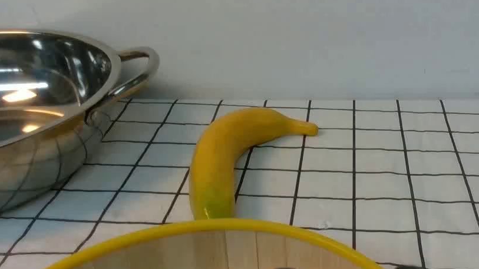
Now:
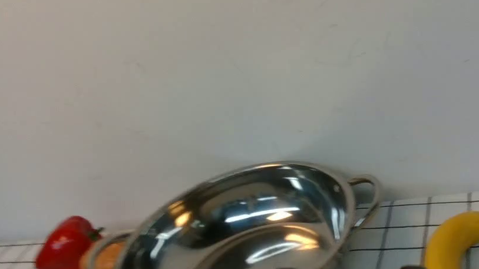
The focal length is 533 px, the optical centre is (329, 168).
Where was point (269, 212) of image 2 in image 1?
[6, 89]
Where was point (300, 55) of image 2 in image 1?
out of view
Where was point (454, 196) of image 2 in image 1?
[249, 101]
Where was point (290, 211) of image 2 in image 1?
[36, 89]
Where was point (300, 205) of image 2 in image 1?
[50, 81]
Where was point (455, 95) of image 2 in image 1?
out of view
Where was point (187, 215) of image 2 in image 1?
out of view
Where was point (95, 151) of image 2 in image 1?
out of view
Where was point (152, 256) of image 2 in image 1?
out of view
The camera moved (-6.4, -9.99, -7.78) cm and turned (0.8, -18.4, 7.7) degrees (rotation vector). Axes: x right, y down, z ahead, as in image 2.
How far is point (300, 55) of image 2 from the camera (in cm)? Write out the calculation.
In image 1: out of view, so can't triangulate
Depth ≈ 60.4 cm
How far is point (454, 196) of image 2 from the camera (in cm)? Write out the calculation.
In image 1: (249, 101)
Lens distortion: small
Without the rotation = (249, 101) rotated by (-0.8, 18.4, -7.7) degrees = (413, 108)
Parallax in y = 108 - 196 = -88 px
Pixels from centre = 108 - 168 = -60 px
Depth = (focal length × move down - pixels from centre × move ahead) / parallax = (533 × (-9.99) - (-60) × (-7.78)) / (-88) = (-5324.67 - 466.8) / (-88) = -5791.47 / (-88) = 65.8 cm
